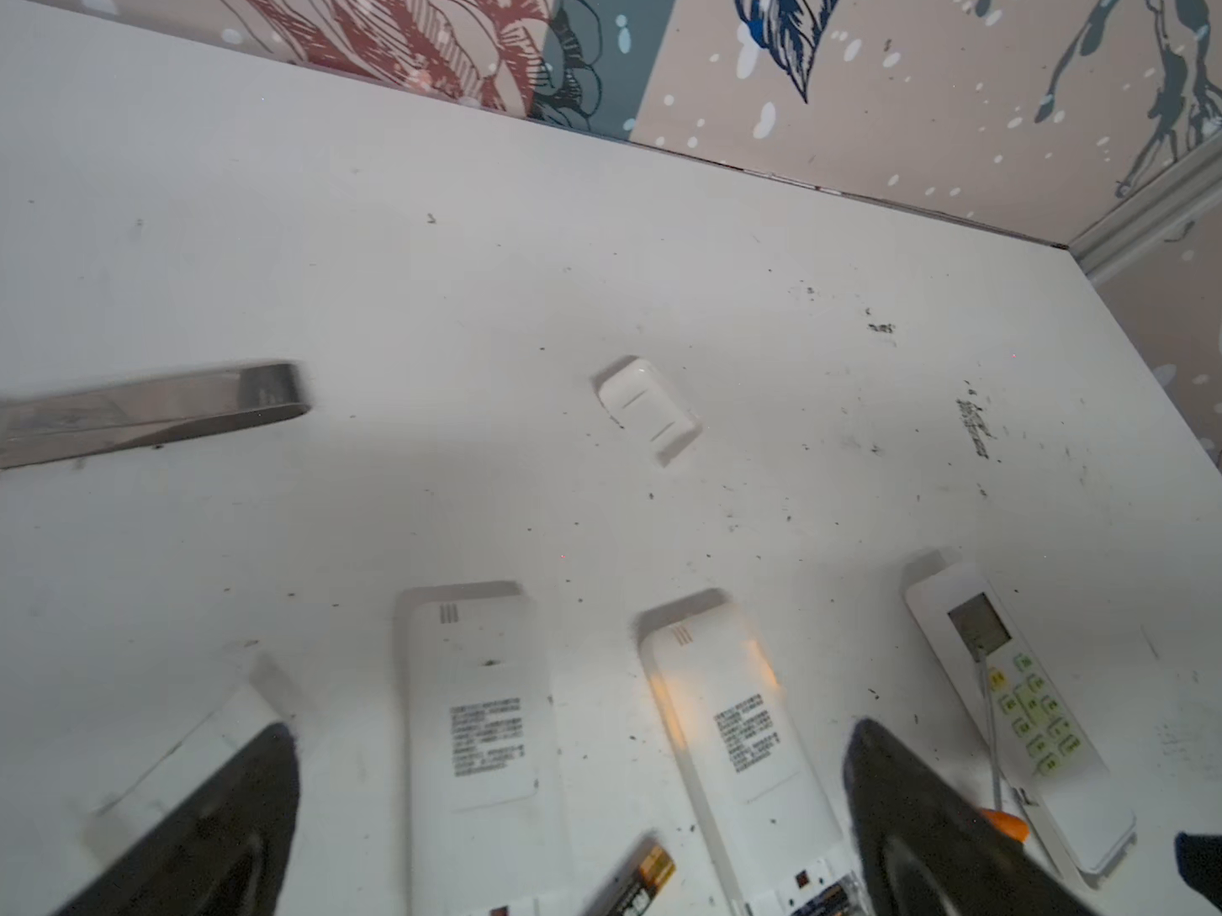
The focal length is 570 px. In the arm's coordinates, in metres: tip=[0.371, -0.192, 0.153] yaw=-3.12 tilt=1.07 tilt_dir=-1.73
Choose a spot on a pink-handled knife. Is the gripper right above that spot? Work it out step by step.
Pink-handled knife: pixel (26, 433)
Where the gripper would land: (446, 785)
Error right in the picture ≈ -0.160 m
Error up in the picture ≈ 0.100 m
Picture right, in the arm's axes = (cos(yaw), sin(yaw)) = (cos(-3.12), sin(-3.12)) = (-1.000, -0.022)
Picture up, in the arm's axes = (-sin(yaw), cos(yaw)) = (0.022, -1.000)
Move = error right × picture right + error up × picture up = -0.160 × (-1.000, -0.022) + 0.100 × (0.022, -1.000) = (0.162, -0.096) m
Target = tip + move = (0.371, -0.192) + (0.162, -0.096) = (0.533, -0.288) m
Length of the move = √(0.162² + (-0.096)²) = 0.188 m
Lined up (within 0.02 m)? 0.188 ≥ 0.02, so no
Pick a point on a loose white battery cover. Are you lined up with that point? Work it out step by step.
Loose white battery cover: pixel (646, 406)
Where the gripper would land: (446, 785)
Error right in the picture ≈ 0.095 m
Error up in the picture ≈ 0.172 m
Picture right, in the arm's axes = (cos(yaw), sin(yaw)) = (cos(-3.12), sin(-3.12)) = (-1.000, -0.022)
Picture up, in the arm's axes = (-sin(yaw), cos(yaw)) = (0.022, -1.000)
Move = error right × picture right + error up × picture up = 0.095 × (-1.000, -0.022) + 0.172 × (0.022, -1.000) = (-0.091, -0.174) m
Target = tip + move = (0.371, -0.192) + (-0.091, -0.174) = (0.280, -0.366) m
Length of the move = √((-0.091)² + (-0.174)²) = 0.196 m
Lined up (within 0.02 m)? 0.196 ≥ 0.02, so no
